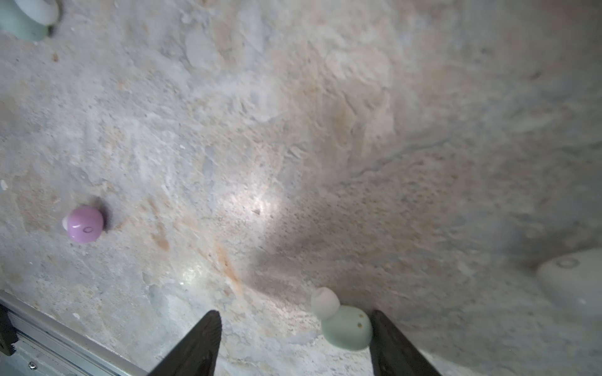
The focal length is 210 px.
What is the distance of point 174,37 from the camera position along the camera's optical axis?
0.080 metres

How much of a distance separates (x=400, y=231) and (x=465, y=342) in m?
0.053

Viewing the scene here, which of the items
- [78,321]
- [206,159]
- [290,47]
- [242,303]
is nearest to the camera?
[290,47]

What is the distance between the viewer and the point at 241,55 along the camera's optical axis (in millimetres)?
75

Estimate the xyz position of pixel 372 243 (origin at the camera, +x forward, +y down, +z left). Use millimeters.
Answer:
(84, 17, -32)

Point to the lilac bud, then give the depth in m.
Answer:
(84, 224), 0.117 m

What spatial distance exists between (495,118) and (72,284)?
0.893ft

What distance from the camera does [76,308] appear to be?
0.181 m

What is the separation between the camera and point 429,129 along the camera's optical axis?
6.6 cm

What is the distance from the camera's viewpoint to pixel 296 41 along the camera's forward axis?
0.069m

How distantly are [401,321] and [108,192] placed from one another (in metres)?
0.164

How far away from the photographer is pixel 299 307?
105mm

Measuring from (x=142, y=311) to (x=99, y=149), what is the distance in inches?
4.22

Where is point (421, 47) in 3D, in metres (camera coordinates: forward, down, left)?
(0.060, -0.041, -0.037)

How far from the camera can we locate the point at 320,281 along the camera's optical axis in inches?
3.80

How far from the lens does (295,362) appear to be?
0.392ft

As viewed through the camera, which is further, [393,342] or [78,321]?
[78,321]
